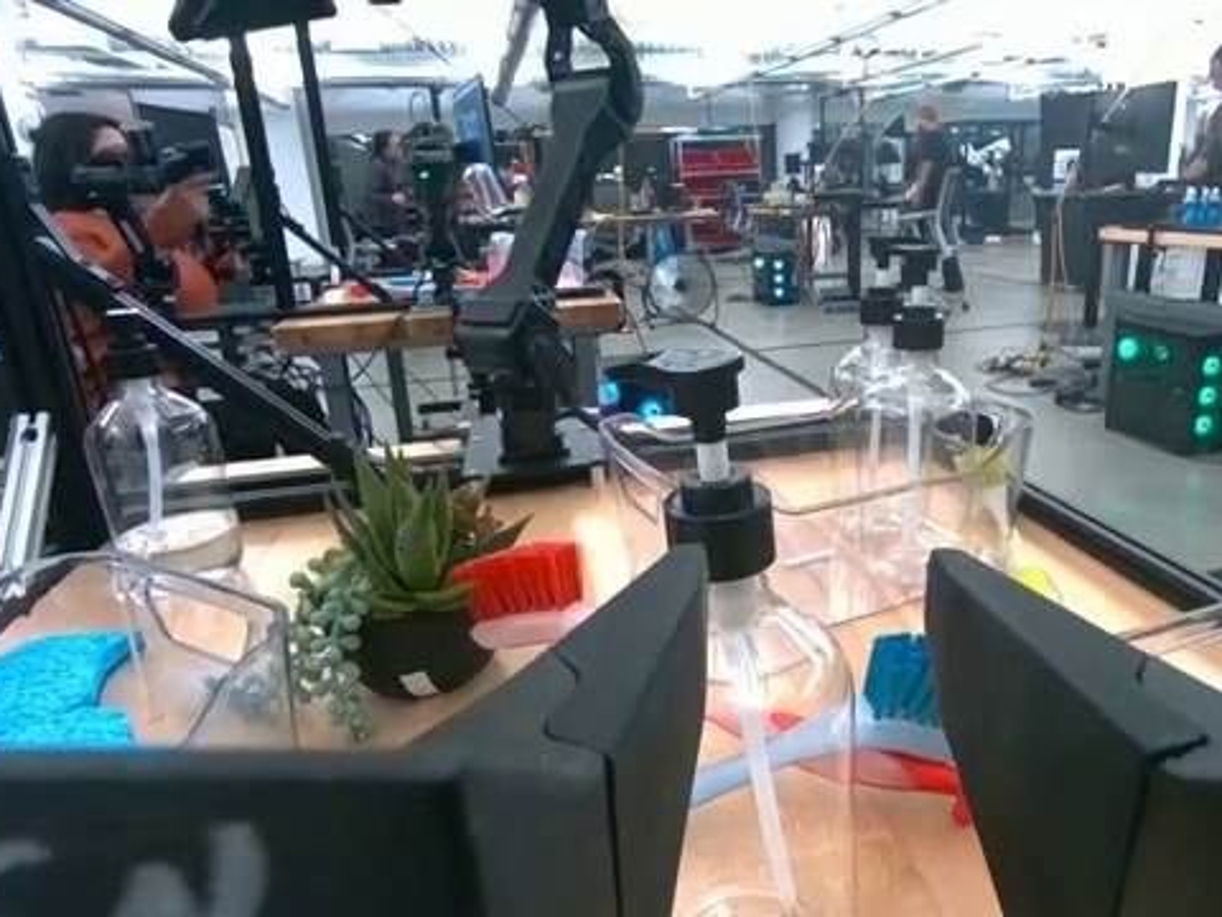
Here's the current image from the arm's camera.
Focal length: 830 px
A hand sweeping in sideways from the left side of the frame would come level with which one first, the blue sponge at (29, 704) or the red-tipped brush at (525, 607)?
The blue sponge
Horizontally in the camera view, the space between the blue sponge at (29, 704) and the red-tipped brush at (525, 607) lies on which side of the blue sponge at (29, 704), right or left?
Right
